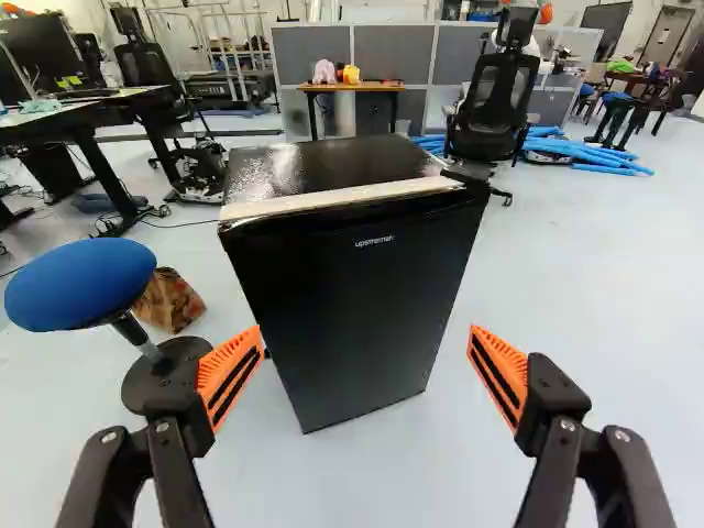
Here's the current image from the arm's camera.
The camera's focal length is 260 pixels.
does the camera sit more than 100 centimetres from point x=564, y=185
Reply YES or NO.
YES

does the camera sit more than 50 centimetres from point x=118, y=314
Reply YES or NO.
YES

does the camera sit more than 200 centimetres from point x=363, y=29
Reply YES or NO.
YES

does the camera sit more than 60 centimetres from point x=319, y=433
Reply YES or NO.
YES

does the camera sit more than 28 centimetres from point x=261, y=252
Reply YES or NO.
YES

